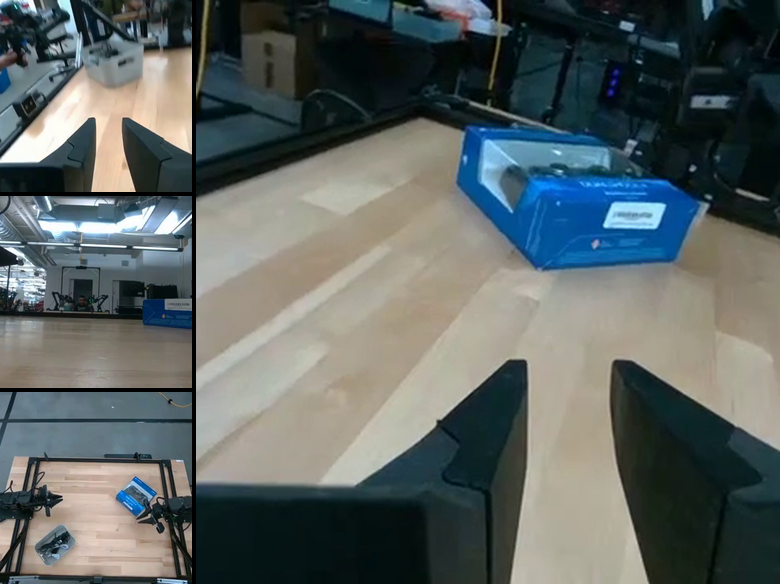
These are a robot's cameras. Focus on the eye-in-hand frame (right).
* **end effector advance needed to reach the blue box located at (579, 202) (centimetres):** 35
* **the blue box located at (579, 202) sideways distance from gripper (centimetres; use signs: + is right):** 4
